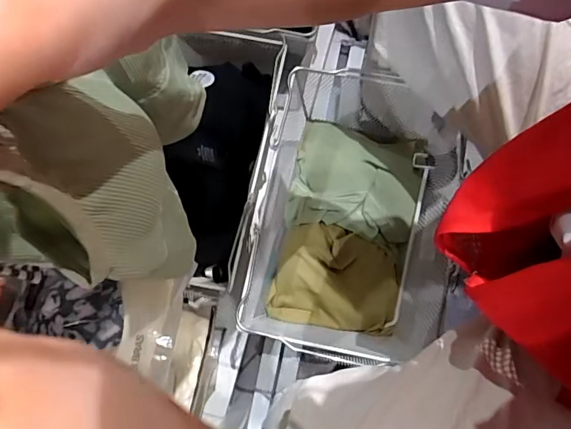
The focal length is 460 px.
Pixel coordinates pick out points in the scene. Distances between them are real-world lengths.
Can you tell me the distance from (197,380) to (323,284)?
203 millimetres

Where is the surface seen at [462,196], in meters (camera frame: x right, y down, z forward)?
(0.131, -0.013, 0.342)

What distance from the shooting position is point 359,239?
2.131ft

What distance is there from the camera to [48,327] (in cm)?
49.2

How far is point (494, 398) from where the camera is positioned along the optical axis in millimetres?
370

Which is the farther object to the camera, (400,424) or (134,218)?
(400,424)

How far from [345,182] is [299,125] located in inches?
6.80

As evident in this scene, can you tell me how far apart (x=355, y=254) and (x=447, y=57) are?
283 millimetres

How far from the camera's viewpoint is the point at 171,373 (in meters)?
0.52

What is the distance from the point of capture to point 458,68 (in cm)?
47.1

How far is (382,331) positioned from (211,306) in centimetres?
24.9

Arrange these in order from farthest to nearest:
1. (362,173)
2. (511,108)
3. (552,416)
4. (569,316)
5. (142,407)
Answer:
(362,173), (511,108), (552,416), (569,316), (142,407)

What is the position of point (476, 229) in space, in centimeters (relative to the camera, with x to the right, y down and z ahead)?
(13.6, 1.1, 32.7)

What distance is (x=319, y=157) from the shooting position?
65.7cm

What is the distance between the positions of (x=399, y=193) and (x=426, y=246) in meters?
0.09

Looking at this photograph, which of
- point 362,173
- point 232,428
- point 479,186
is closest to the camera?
point 479,186

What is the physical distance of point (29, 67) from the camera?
0.413 ft

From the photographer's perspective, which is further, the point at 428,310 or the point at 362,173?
the point at 428,310

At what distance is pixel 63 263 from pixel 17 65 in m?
0.15

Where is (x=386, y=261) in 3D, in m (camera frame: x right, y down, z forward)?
(0.143, 0.067, 0.651)

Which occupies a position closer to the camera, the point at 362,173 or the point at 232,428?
the point at 362,173

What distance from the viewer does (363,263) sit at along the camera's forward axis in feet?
2.10

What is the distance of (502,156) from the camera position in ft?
1.06
